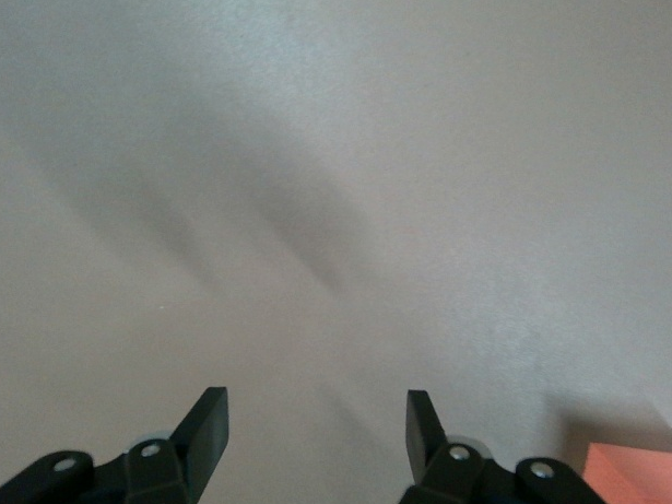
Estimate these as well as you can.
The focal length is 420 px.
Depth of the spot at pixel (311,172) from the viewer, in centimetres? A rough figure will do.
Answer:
24
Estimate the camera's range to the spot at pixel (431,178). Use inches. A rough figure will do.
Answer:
9
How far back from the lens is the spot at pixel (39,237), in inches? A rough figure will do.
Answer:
10
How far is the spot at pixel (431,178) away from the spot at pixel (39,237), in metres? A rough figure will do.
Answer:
0.23
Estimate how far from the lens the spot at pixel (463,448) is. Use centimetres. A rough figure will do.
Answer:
11
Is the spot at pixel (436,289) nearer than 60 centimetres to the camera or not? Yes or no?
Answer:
yes
